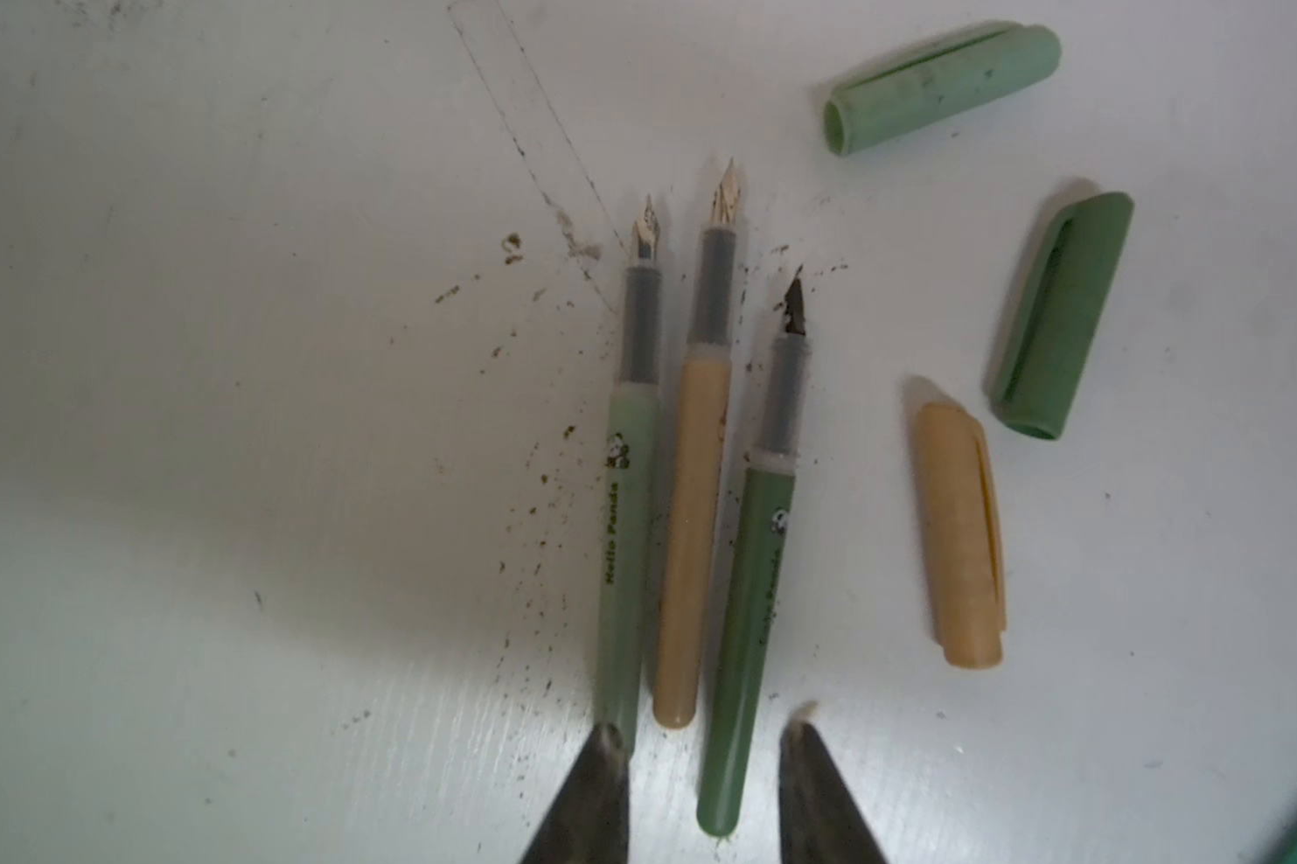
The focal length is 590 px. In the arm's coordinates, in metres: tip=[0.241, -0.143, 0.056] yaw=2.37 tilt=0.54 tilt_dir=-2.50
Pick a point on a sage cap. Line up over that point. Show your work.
Sage cap: pixel (940, 88)
Spot straight below the gripper: (689, 667)
Gap right in the picture: about 0.058 m
Gap up in the picture: about 0.127 m
Picture right, in the arm's axes = (cos(yaw), sin(yaw)) = (cos(2.37), sin(2.37)) = (-0.717, 0.697)
Picture up, in the arm's axes = (-sin(yaw), cos(yaw)) = (-0.697, -0.717)
Move = gap right * picture right + gap up * picture up = 0.058 * (-0.717, 0.697) + 0.127 * (-0.697, -0.717) = (-0.130, -0.051) m
New position = tip + move = (0.241, -0.143) + (-0.130, -0.051) = (0.111, -0.194) m
Length of the move = sqrt((-0.130)^2 + (-0.051)^2) = 0.140 m
Already lined up (within 0.02 m)? 0.140 >= 0.02, so no
